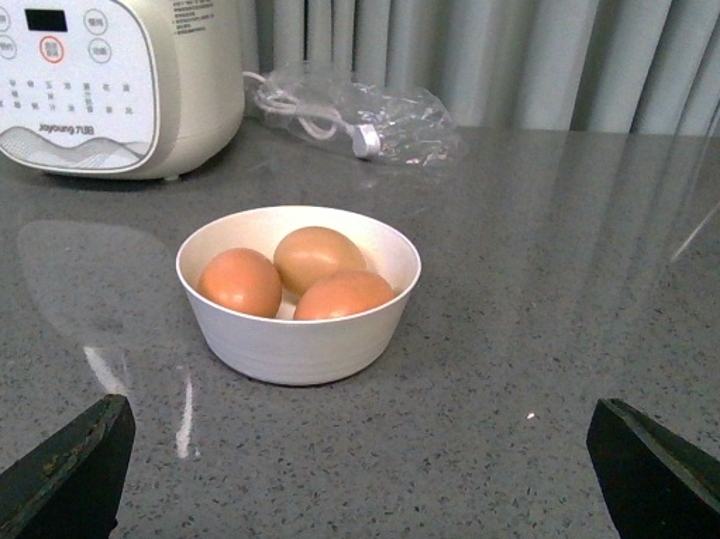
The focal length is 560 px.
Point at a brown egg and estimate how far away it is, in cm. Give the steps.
Pixel: (240, 279)
Endpoints: (205, 267), (280, 292)
Size in the image = √((280 - 205)² + (292 - 267)²) = 79 px
Real size ≈ 3.9 cm
Depth = focal length × real size / size in the image = 560 × 3.9 / 79 = 27.6 cm
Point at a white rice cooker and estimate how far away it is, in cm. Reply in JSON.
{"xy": [102, 51], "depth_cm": 40.1}
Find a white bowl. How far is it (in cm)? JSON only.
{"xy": [283, 351], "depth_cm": 24.1}
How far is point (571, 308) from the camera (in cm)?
32.7
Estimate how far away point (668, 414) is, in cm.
25.1
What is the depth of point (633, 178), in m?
0.53
